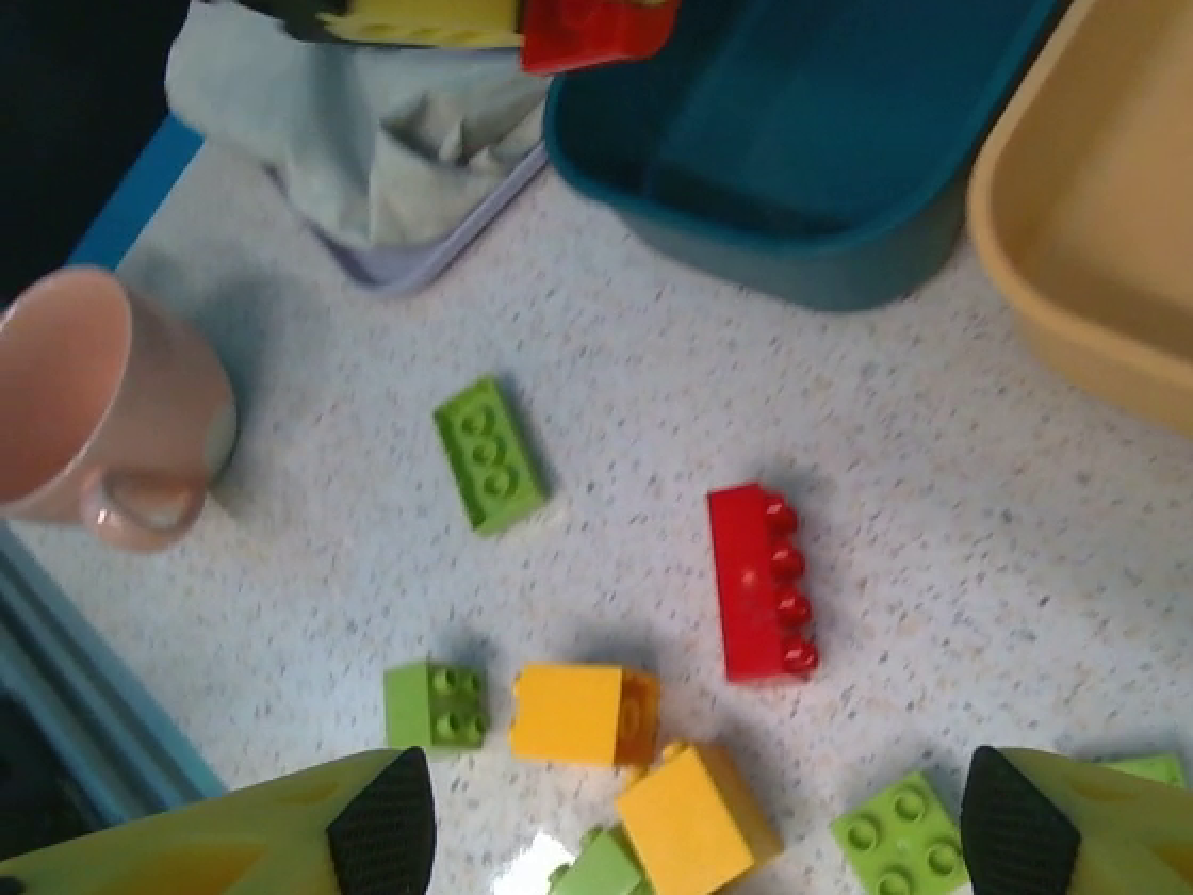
Now find how far the yellow lego @ [697, 830] is from the small green brick @ [902, 844].

About 0.059 m

Measure the width of the yellow lego @ [697, 830] from the image.

About 0.040 m

Can you tell how far the yellow lego @ [697, 830] is from the camera?

About 0.246 m

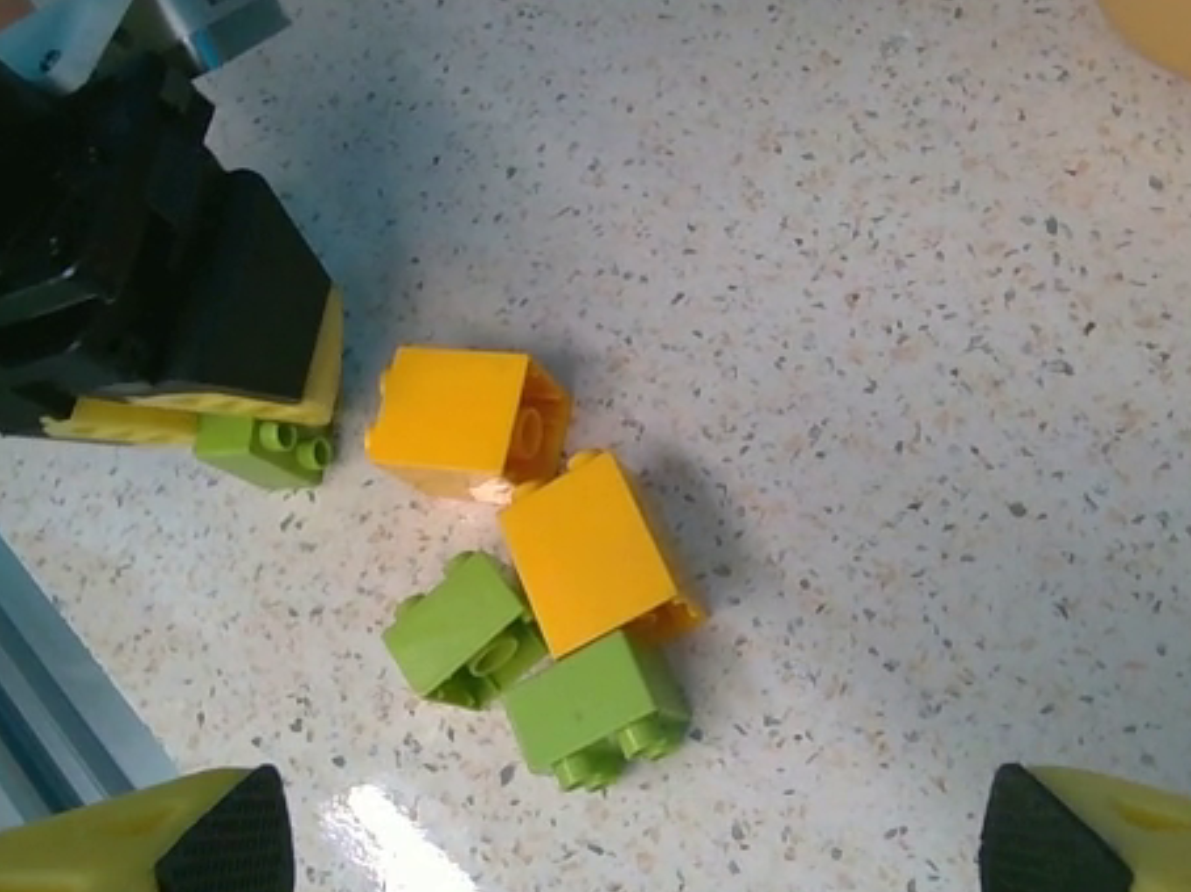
Can you tell how far the yellow lego @ [596, 573] is from the camera?

About 0.228 m

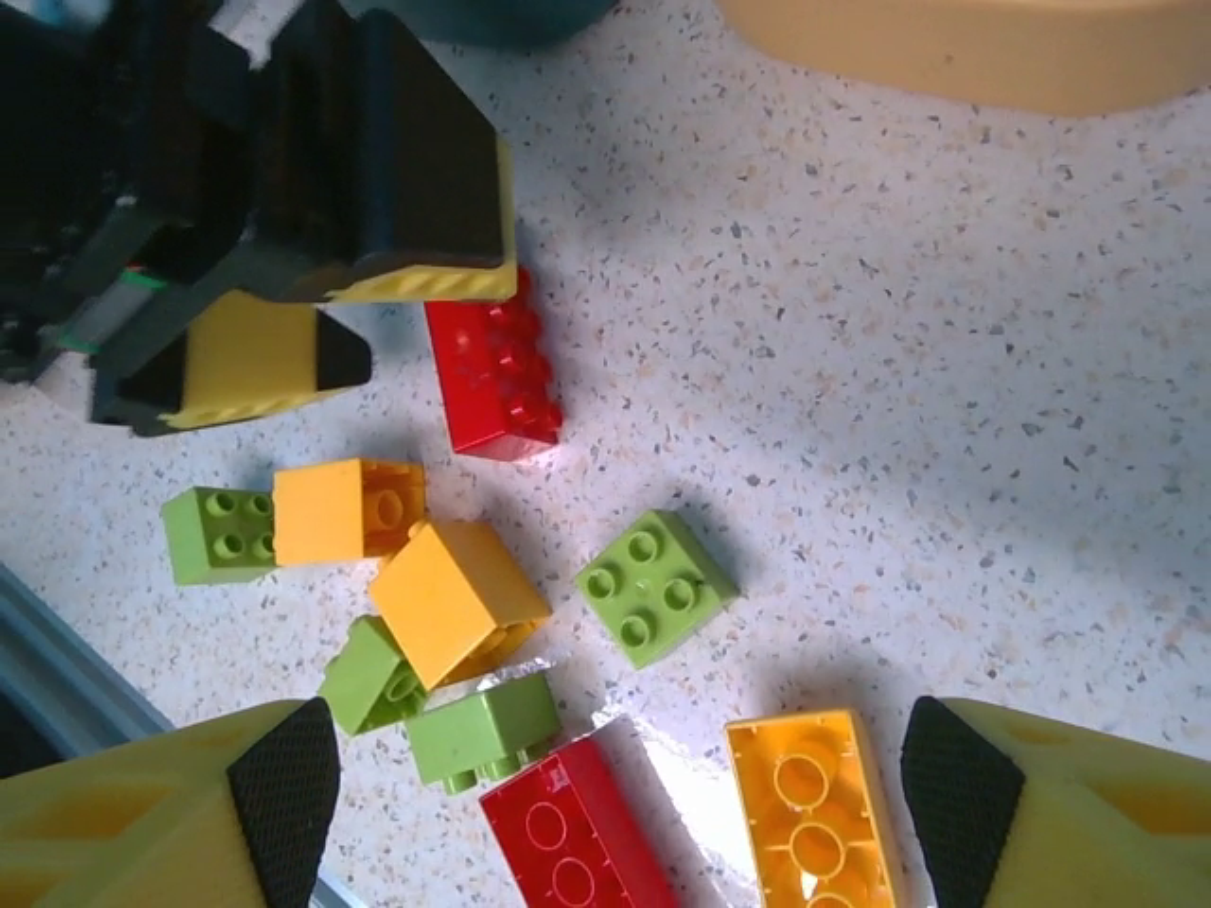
Can you tell how far the light green lego @ [498, 729] is from the camera?

About 0.203 m

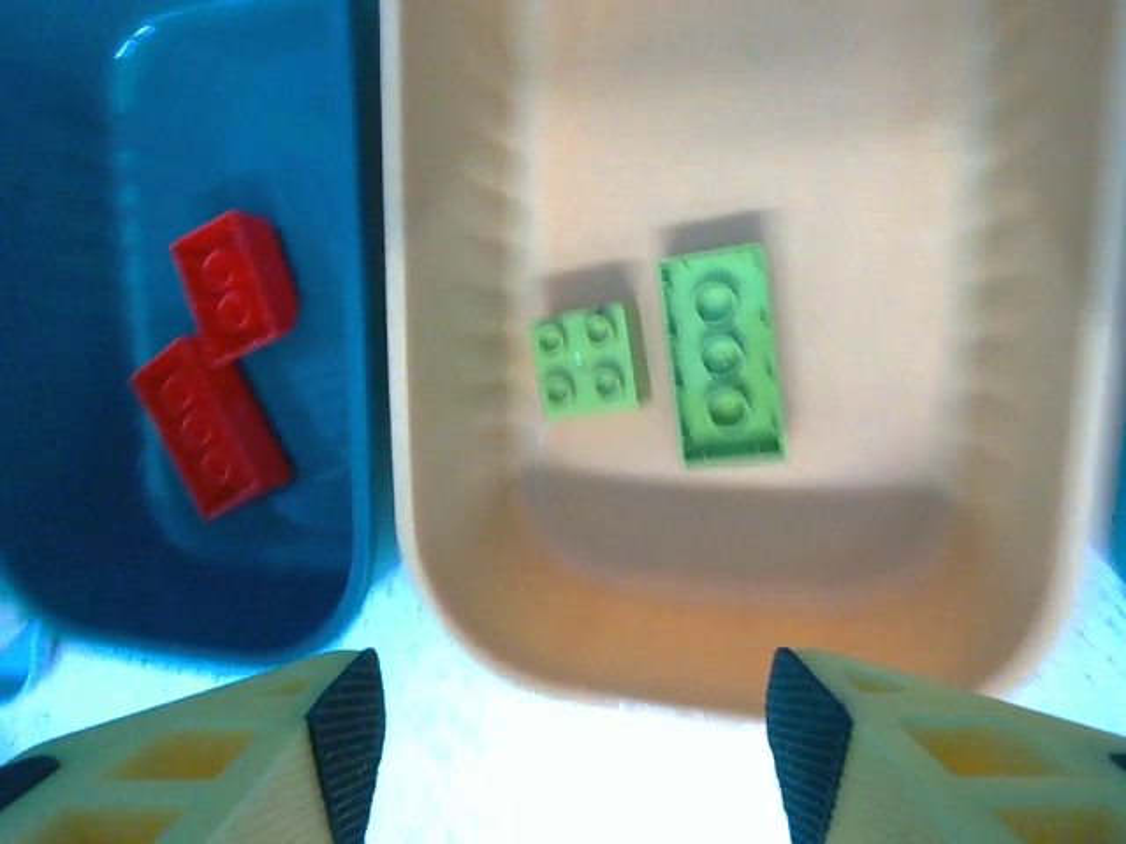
Can you tell how far the green brick @ [713, 291] is from the camera?

About 0.207 m

